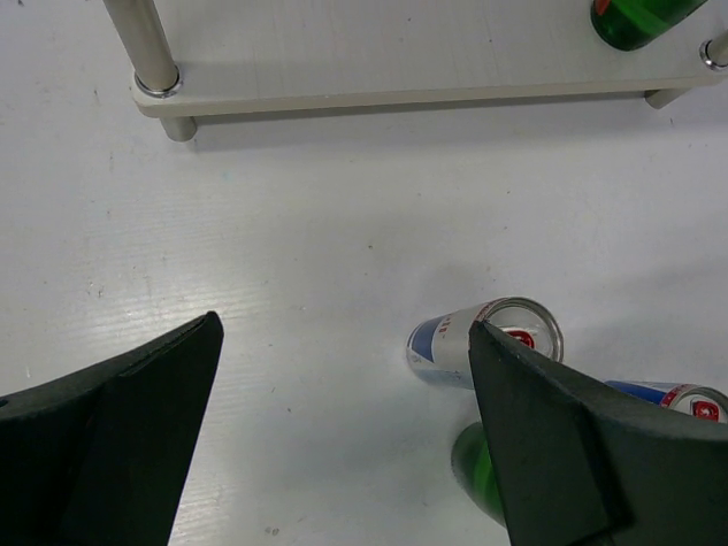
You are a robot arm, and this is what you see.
### At what distance from the camera does the spot at <105, 466> appear?
Options: 8.2 cm | 17.5 cm
8.2 cm

### Distance of the spot at <426, 177> from the lens?
Options: 75.7 cm | 39.0 cm
39.0 cm

### Is it more than 25 cm from the camera to the spot at <291, 25>?
Options: No | Yes
Yes

### How far from the camera would you say the spot at <490, 313> is?
Options: 48.7 cm | 23.7 cm | 11.6 cm
23.7 cm

### How far is the spot at <41, 187> located from the spot at <105, 466>?
Options: 16.1 cm | 23.0 cm | 32.9 cm
32.9 cm

### Distance from the spot at <291, 25> to the spot at <490, 313>?
Options: 24.6 cm | 17.5 cm | 34.6 cm | 48.7 cm
24.6 cm

### I'd like the distance from the camera to the spot at <142, 23>.
Options: 41.9 cm | 73.3 cm | 23.9 cm
23.9 cm

### what is distance of the spot at <41, 187> to the camera
Options: 136.3 cm | 67.1 cm | 33.0 cm
33.0 cm

